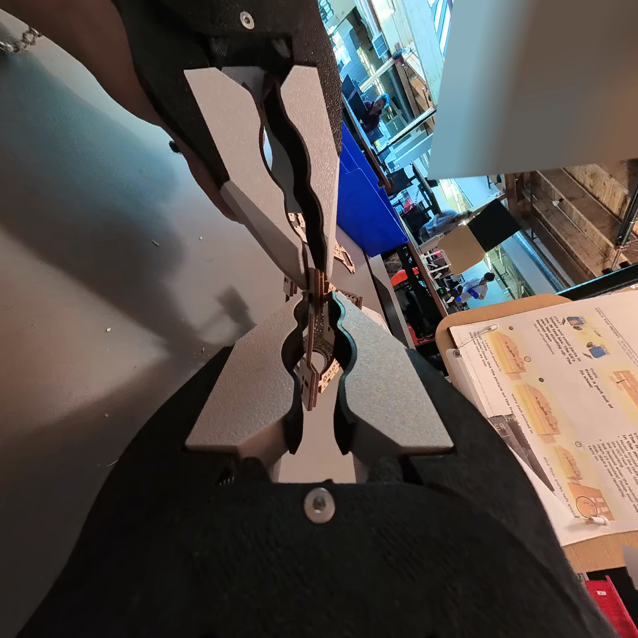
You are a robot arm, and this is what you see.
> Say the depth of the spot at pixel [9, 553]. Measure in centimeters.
Depth: 8.3 cm.
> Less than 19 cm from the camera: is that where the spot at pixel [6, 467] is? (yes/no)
yes
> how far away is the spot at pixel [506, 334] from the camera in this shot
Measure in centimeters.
Close to 42.9 cm.
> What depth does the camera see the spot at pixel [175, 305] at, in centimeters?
The spot at pixel [175, 305] sits about 17.1 cm away.
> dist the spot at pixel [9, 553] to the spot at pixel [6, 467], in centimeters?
My estimate is 2.6 cm.
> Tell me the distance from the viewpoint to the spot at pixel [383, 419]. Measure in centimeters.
It's 6.9 cm away.
